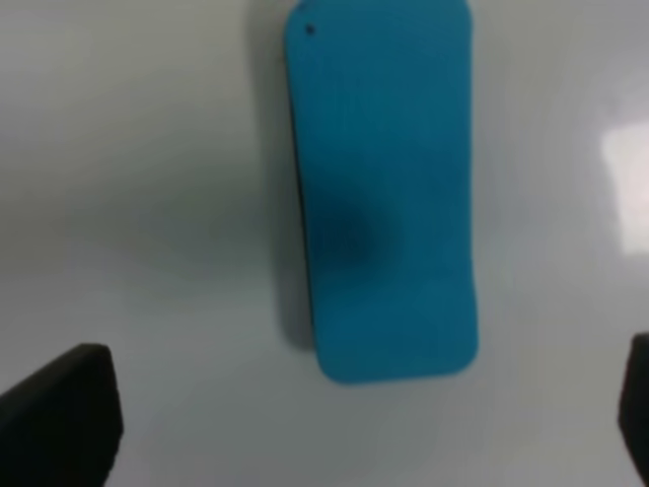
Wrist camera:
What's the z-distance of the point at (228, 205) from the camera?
0.210 m
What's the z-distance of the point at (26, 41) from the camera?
0.192 m
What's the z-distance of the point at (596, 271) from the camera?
0.229 m
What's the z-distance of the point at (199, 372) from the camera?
0.221 m
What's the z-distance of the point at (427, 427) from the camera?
0.236 m
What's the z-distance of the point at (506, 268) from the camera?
0.225 m
